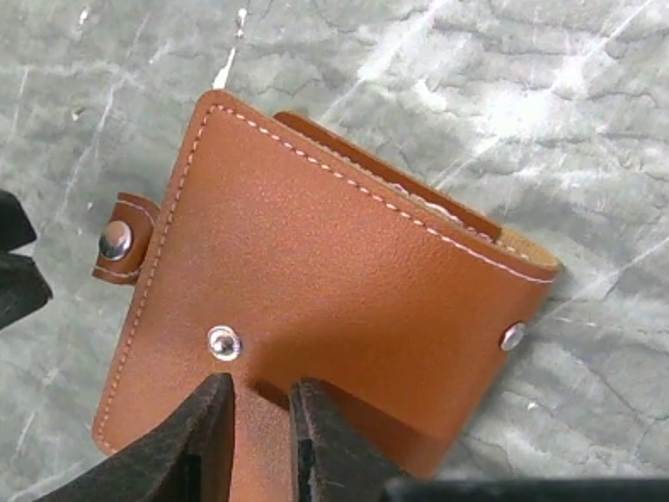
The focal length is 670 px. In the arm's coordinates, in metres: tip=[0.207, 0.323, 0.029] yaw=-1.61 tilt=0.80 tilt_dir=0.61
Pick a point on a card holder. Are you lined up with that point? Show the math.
Card holder: pixel (293, 259)
Where the gripper would land if lowered straight down: (278, 380)
Offset right in the image: about 0.004 m
Offset up in the image: about 0.028 m
Image right, in the arm's axes = (cos(yaw), sin(yaw)) = (cos(-1.61), sin(-1.61)) = (-0.039, -0.999)
Image up, in the arm's axes = (-sin(yaw), cos(yaw)) = (0.999, -0.039)
Move = offset right * image right + offset up * image up = 0.004 * (-0.039, -0.999) + 0.028 * (0.999, -0.039) = (0.028, -0.005) m
Goal = tip + move = (0.207, 0.323) + (0.028, -0.005) = (0.235, 0.318) m
Distance to move = sqrt(0.028^2 + (-0.005)^2) = 0.028 m
Lined up (within 0.02 m)? 0.028 >= 0.02, so no
